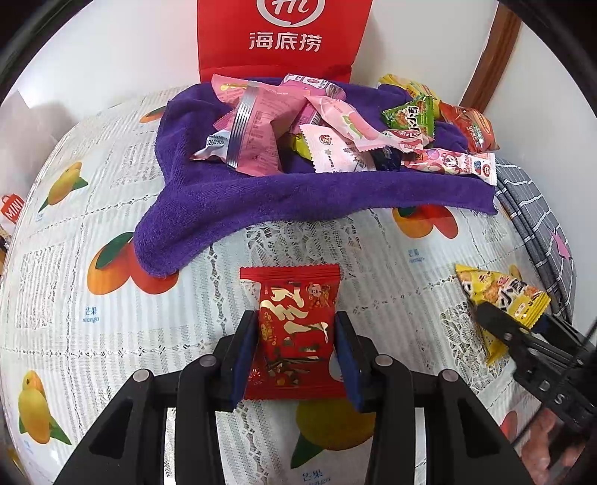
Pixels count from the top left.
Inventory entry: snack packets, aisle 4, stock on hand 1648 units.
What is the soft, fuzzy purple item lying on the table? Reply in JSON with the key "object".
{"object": "towel"}
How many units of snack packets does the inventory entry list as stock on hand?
1648 units
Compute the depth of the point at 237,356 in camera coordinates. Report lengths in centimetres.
8.1 centimetres.
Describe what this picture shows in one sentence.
Black gripper jaws are positioned around a red packet on a fruit-patterned tablecloth, with more packets piled on a purple cloth behind it and a second gripper holding a yellow packet at the right.
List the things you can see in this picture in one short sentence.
There are colourful snack packets, a purple cloth, a red bag, a fruit-print tablecloth and black gripper jaws.
